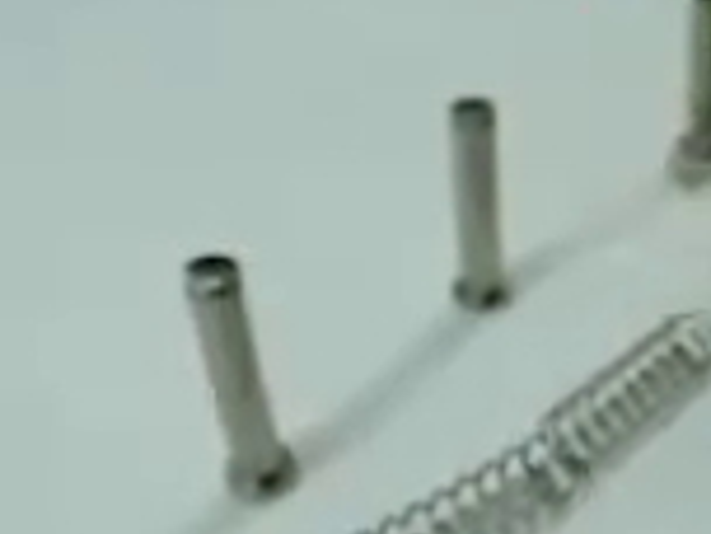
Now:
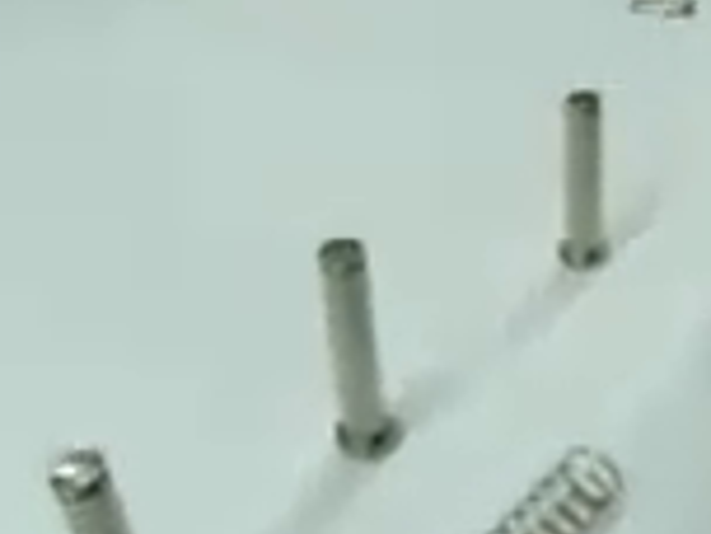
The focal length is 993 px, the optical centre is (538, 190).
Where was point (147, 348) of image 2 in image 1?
[280, 205]
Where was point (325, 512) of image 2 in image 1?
[436, 357]
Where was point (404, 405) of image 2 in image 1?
[520, 266]
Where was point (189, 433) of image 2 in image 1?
[314, 278]
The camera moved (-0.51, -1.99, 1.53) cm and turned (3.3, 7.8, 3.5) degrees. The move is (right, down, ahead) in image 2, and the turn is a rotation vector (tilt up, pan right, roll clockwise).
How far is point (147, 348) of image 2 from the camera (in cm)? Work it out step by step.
Same point in image 1: (280, 205)
Lens distortion: too large to triangulate
Depth ≈ 28.9 cm
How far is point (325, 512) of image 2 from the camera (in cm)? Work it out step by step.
Same point in image 1: (436, 357)
Lens distortion: too large to triangulate
Depth ≈ 23.1 cm
